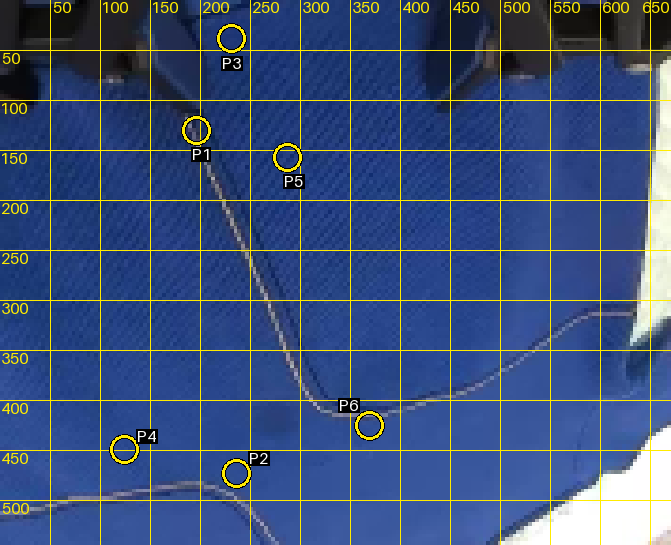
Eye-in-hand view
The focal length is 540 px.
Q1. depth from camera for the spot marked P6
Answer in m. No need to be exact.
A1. 0.26

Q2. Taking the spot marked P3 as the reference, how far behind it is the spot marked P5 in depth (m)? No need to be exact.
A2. 0.03

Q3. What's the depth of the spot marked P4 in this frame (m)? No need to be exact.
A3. 0.23

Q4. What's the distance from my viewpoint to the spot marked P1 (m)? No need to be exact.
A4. 0.15

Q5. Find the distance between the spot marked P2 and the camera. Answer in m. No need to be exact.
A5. 0.26

